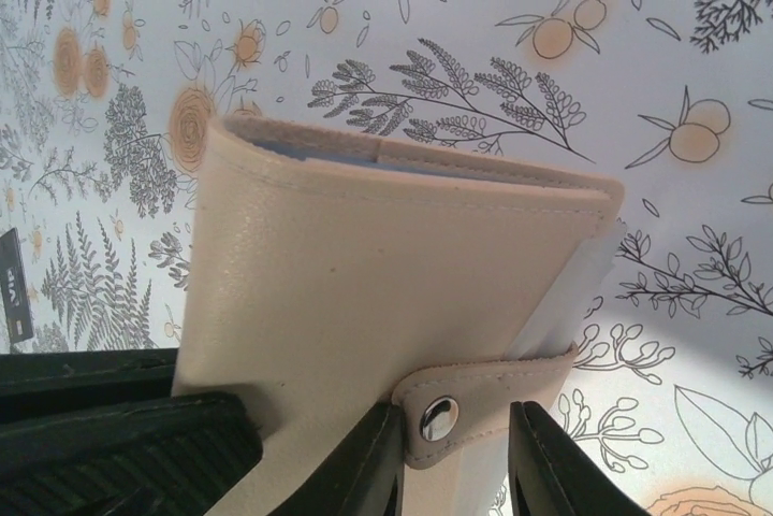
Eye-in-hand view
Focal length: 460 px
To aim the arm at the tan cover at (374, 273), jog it 1.4 cm left and 4.0 cm up.
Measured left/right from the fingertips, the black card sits 35.2 cm left.
